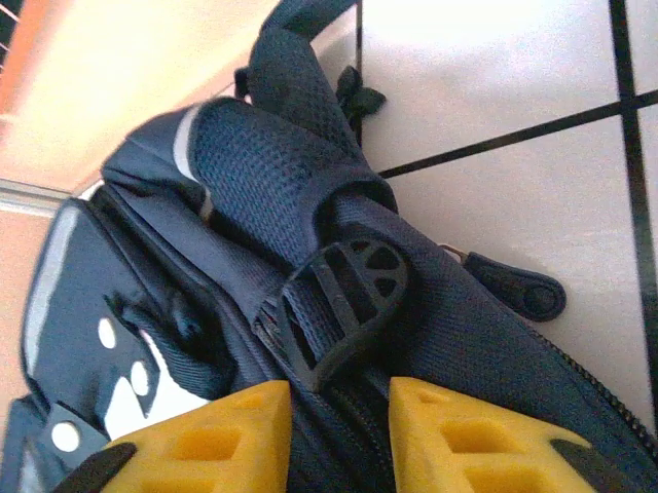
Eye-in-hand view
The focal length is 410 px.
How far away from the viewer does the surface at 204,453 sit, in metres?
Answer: 0.072 metres.
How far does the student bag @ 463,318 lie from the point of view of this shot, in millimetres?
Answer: 91 millimetres.
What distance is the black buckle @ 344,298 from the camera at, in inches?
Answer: 3.7 inches.
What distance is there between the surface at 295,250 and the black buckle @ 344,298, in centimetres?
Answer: 3.2 centimetres.
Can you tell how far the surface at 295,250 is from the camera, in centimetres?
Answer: 12.1 centimetres.
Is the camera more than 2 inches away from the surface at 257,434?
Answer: Yep.
